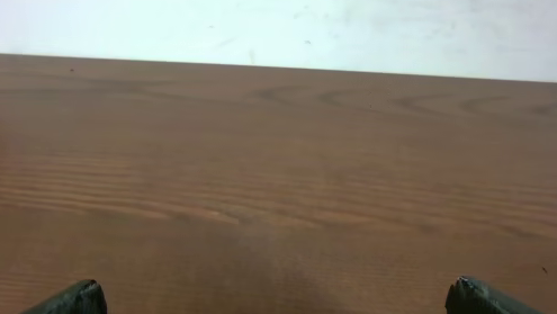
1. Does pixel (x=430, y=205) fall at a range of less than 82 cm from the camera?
Yes.
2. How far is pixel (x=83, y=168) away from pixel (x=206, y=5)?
Approx. 31.6 cm.
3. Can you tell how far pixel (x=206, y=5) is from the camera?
Approx. 55.8 cm.
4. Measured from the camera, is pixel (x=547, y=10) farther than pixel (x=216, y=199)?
Yes.
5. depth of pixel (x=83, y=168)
Approx. 37.6 cm.
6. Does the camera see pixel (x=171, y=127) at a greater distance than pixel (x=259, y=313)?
Yes.
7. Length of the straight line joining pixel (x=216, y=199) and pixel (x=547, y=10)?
Approx. 56.1 cm.
